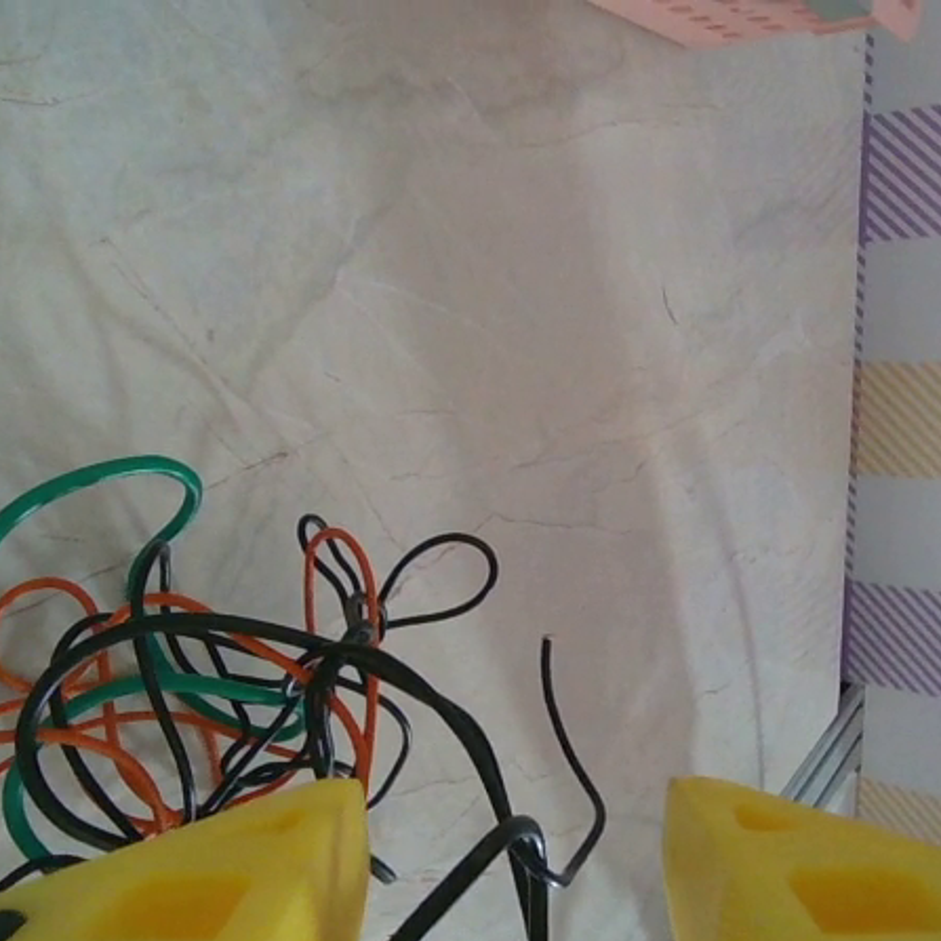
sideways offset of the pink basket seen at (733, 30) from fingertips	0.082 metres right.
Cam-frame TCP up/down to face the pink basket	Up.
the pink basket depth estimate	0.298 metres.
